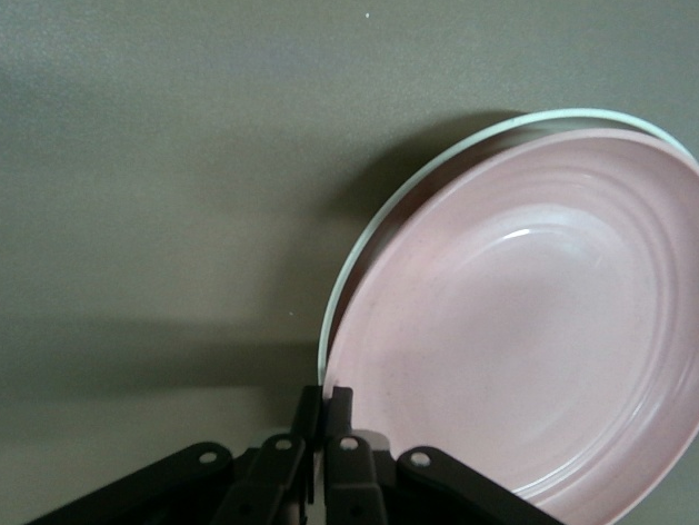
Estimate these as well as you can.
Operator: Depth to the spot at pixel <635, 379>, please.
a: 294 mm b: 208 mm c: 147 mm
Robot: b
Operator: Which has the larger distance to the camera, the spot at pixel <355, 217> or the spot at pixel <500, 170>?
a: the spot at pixel <355, 217> b: the spot at pixel <500, 170>
Robot: a
Operator: Report the depth value at the spot at pixel <610, 512>.
a: 137 mm b: 208 mm
Robot: b
Operator: How far away does the spot at pixel <255, 457> sit from the point where this was shot?
a: 67 mm b: 203 mm c: 117 mm
Robot: c
Operator: How much distance lies between the spot at pixel <610, 512> and the spot at pixel <500, 170>, point to point?
a: 379 mm b: 182 mm
Robot: b
Operator: Where along the depth axis is the spot at pixel <252, 318>, counting from the camera?
a: 178 mm b: 85 mm
Robot: a
Operator: Judge whether the spot at pixel <359, 208> lies more than 430 mm away from the camera.
a: No b: Yes
Robot: a
